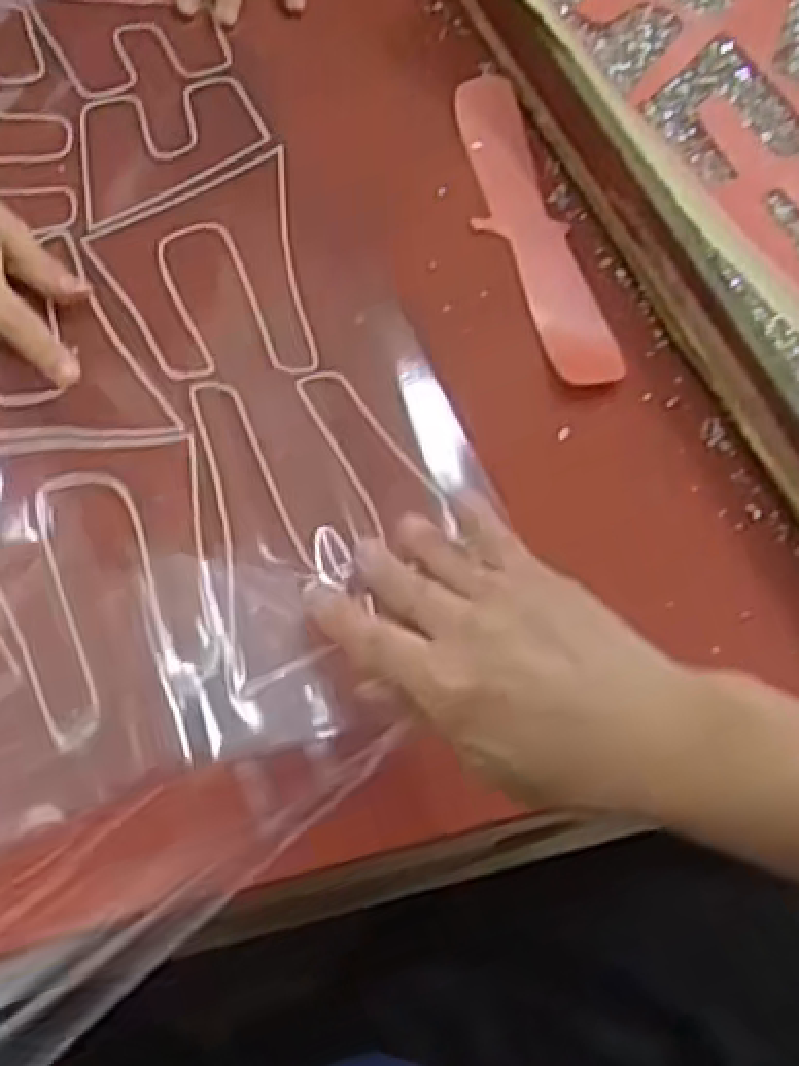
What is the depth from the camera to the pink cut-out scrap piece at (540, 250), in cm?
65.4
